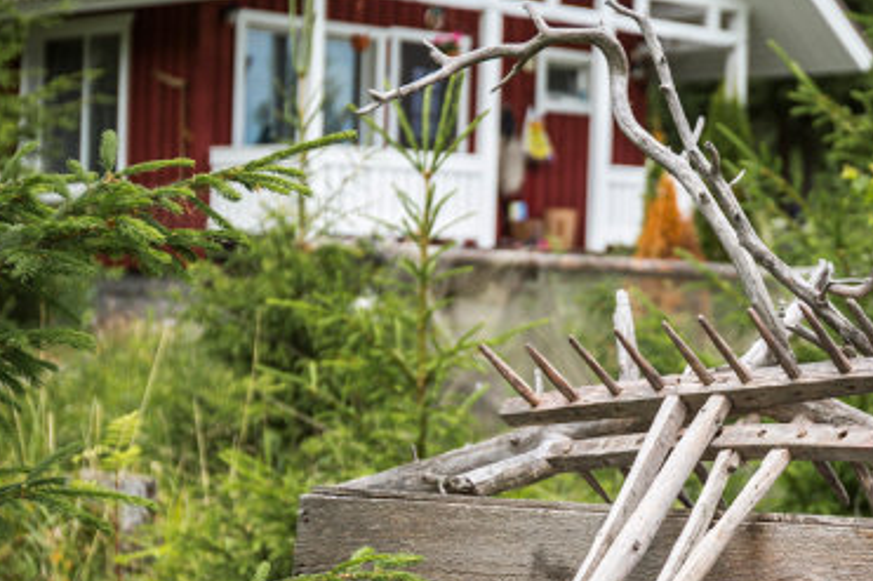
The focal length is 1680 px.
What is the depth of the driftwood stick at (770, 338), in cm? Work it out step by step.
Endpoints: (747, 311), (798, 377)
Physical size: about 12.4 cm
Size in pixels = sqrt((798 - 747)^2 + (377 - 311)^2) = 83 px
Distance from the camera = focal length * physical size / size in pixels = 1680 * 12.4 / 83 = 251.0 cm
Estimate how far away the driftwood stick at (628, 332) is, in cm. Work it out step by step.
Endpoints: (620, 288), (629, 381)
Physical size: about 16.1 cm
Size in pixels = sqrt((629 - 620)^2 + (381 - 288)^2) = 93 px
Distance from the camera = focal length * physical size / size in pixels = 1680 * 16.1 / 93 = 290.8 cm
